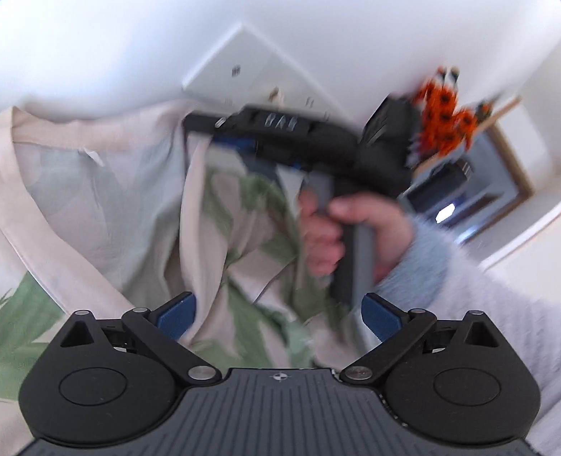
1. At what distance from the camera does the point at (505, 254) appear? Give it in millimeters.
2253mm
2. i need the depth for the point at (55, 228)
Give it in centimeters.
14.2cm
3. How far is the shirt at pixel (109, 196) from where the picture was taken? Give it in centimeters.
19.4cm
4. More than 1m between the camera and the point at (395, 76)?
no
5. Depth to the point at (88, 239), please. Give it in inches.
6.4in
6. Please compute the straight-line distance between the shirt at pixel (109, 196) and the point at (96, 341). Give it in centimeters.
17.1cm
